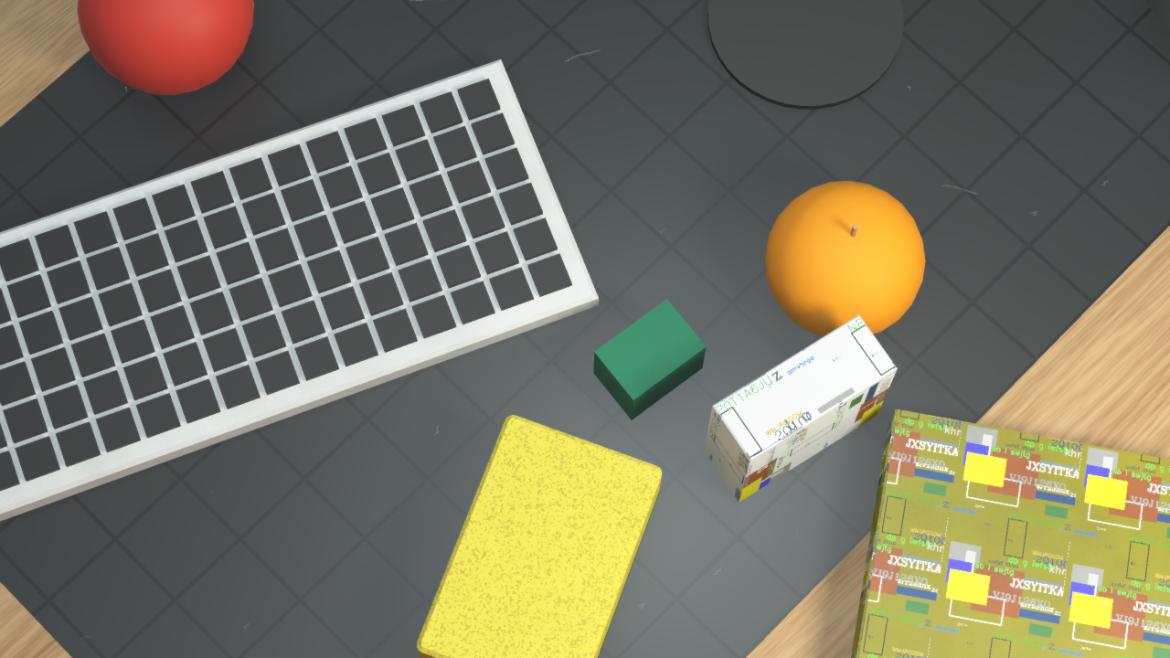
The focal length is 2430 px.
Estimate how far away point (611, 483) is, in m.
1.071
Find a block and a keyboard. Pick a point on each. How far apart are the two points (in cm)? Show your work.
Block: at (649, 359), depth ≈ 109.4 cm
Keyboard: at (274, 283), depth ≈ 112.0 cm
Difference across the image ≈ 17.6 cm
Depth difference = 112.0 - 109.4 = 2.6 cm
Total distance = √(difference across the image² + depth difference²) = √(17.6² + 2.6²) = 17.8 cm
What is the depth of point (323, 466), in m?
1.110
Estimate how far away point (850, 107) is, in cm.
116.9
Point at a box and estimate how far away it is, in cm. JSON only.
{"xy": [798, 408], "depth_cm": 104.5}
